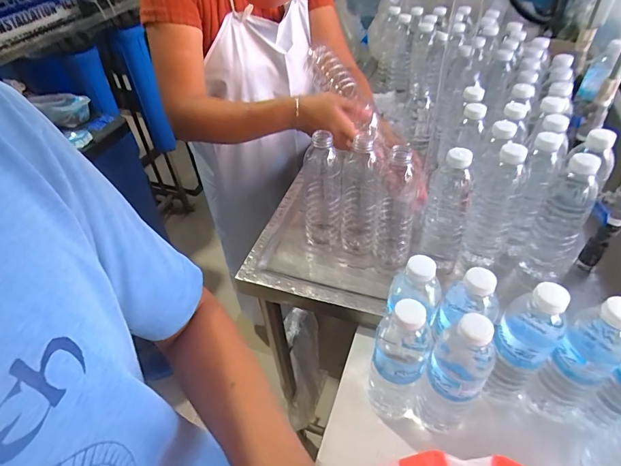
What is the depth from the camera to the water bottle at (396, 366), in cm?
45.6
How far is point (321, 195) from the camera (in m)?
0.610
